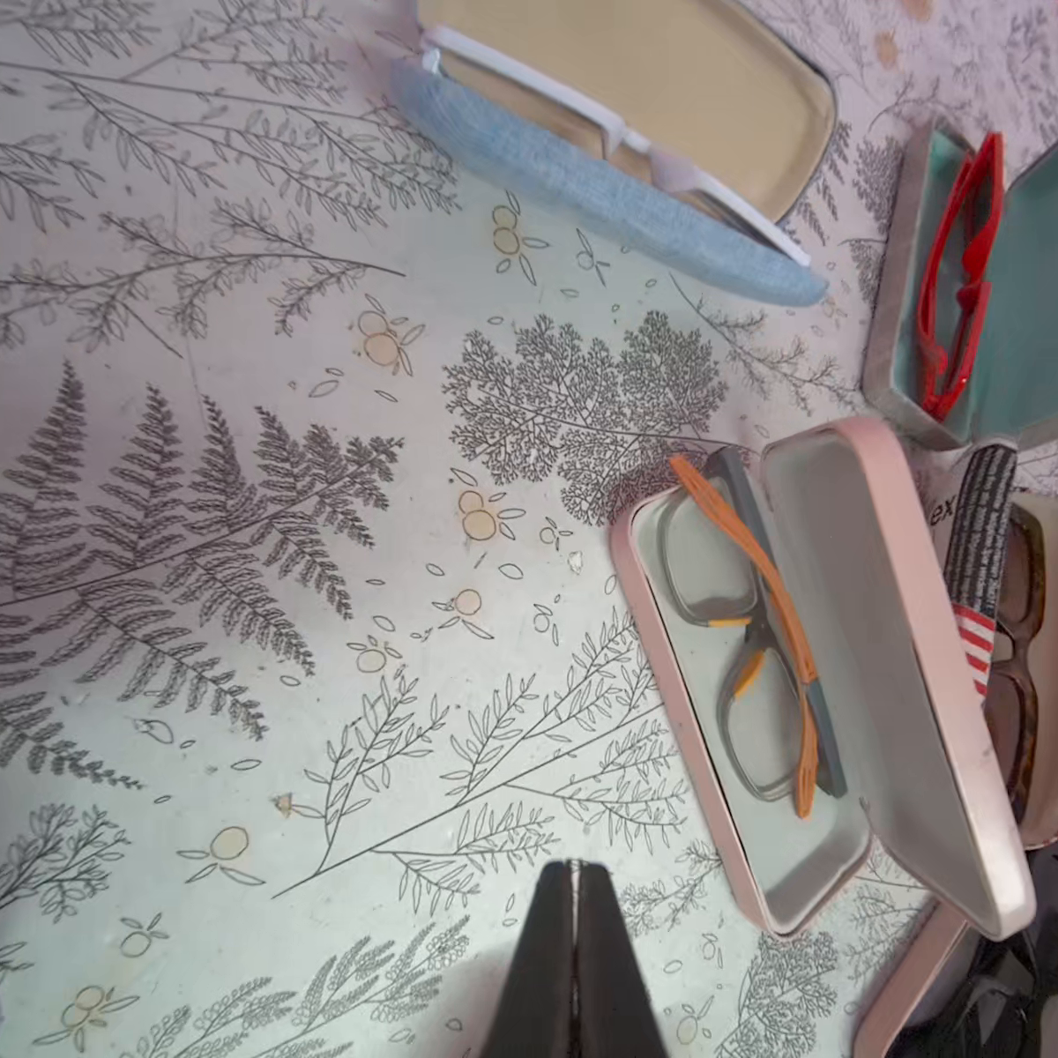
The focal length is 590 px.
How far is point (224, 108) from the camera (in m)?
0.173
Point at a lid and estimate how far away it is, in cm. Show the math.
Location: (851, 534)
Edges: (813, 429), (977, 928)
Apparent size = √((977 - 813)² + (928 - 429)²) = 525 px
Physical size ≈ 16.4 cm
Distance = focal length · physical size / apparent size = 590 · 16.4 / 525 = 18.4 cm
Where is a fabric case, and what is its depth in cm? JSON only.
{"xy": [921, 799], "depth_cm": 20.1}
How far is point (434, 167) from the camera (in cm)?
20.1
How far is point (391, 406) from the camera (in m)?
0.188
